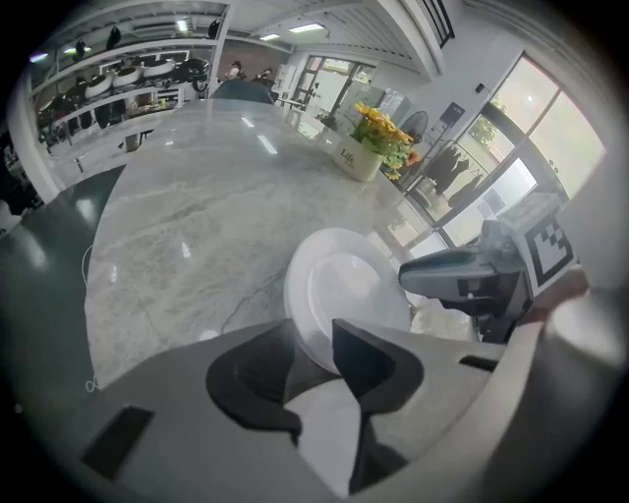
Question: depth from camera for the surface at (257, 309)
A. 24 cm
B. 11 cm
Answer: B.

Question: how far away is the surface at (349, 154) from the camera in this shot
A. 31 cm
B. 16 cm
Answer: A.

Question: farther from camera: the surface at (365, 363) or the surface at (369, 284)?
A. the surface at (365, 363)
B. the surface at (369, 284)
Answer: B.

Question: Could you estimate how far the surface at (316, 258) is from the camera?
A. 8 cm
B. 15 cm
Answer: B.

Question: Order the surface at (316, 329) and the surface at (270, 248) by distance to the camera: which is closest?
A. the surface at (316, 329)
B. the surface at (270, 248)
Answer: A.

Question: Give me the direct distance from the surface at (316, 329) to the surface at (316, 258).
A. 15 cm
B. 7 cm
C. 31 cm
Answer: B.

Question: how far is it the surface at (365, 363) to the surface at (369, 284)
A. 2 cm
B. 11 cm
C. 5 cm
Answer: B.

